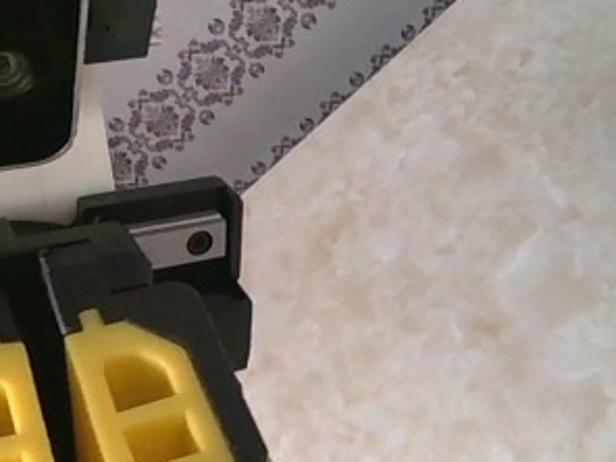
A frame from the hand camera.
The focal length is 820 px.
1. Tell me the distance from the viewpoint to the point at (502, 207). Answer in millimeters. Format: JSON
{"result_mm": 546}
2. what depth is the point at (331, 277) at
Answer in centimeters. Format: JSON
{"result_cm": 59.8}
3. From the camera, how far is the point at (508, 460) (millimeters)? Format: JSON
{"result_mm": 444}
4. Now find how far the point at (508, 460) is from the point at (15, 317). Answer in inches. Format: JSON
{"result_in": 14.0}
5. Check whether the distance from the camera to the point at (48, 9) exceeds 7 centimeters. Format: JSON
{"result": true}
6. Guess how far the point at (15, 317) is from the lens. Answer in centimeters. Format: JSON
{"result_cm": 14.3}
